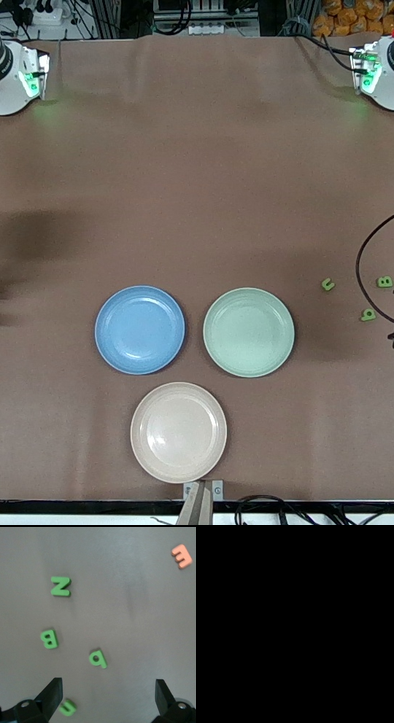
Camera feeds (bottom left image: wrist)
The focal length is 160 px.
The orange foam-like letter located at x=181, y=556 width?
Answer: 0.9 in
What depth does the camera see the orange foam-like letter located at x=181, y=556 at?
a: 16.0 in
b: 26.7 in
c: 9.6 in
Answer: c: 9.6 in
Tell me how long the orange foam-like letter located at x=181, y=556 is, end to end.
a: 0.9 in
b: 1.3 in
Answer: b: 1.3 in
camera to the green foam-like letters located at x=97, y=658 distance pls
a: 6.6 in
b: 4.0 in
c: 11.0 in
Answer: c: 11.0 in
